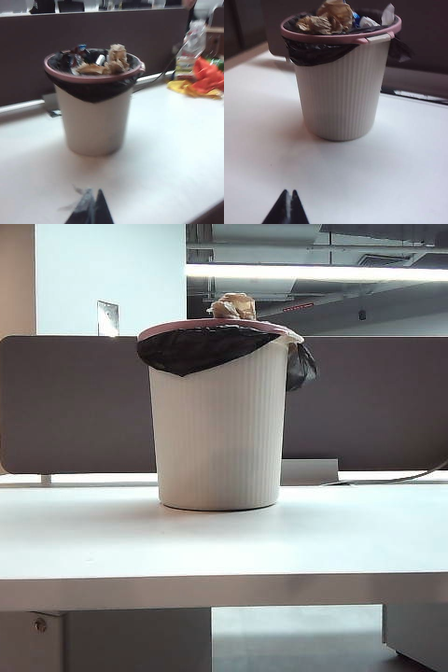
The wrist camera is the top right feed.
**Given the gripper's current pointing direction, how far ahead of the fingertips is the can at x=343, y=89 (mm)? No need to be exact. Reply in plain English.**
Still 321 millimeters.

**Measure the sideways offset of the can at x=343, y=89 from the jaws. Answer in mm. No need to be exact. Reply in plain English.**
72 millimeters to the right or so.

